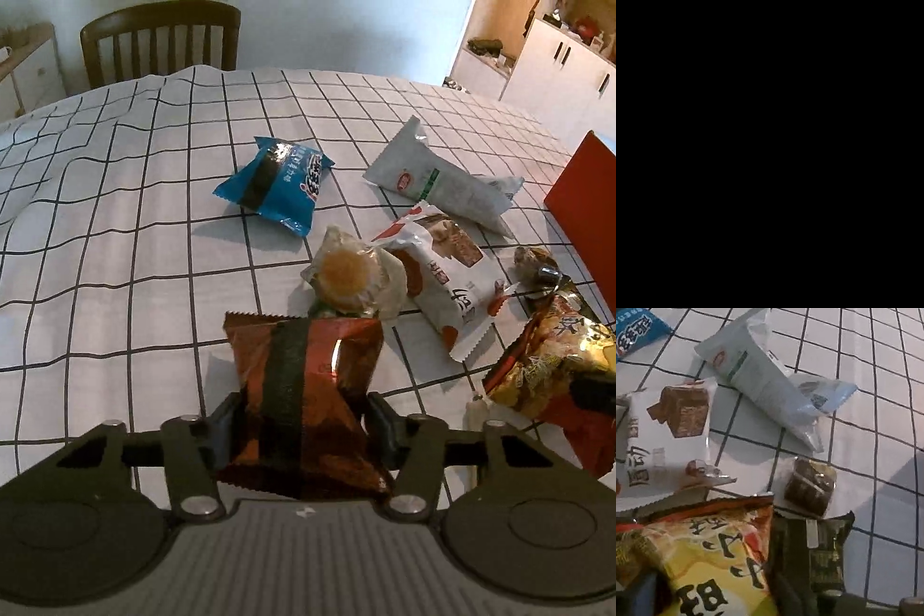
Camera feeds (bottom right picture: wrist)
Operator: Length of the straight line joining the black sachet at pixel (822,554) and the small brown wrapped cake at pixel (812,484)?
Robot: I'd say 0.046 m.
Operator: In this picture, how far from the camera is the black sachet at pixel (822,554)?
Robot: Roughly 0.208 m.
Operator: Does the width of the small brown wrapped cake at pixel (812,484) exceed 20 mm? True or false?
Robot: True.
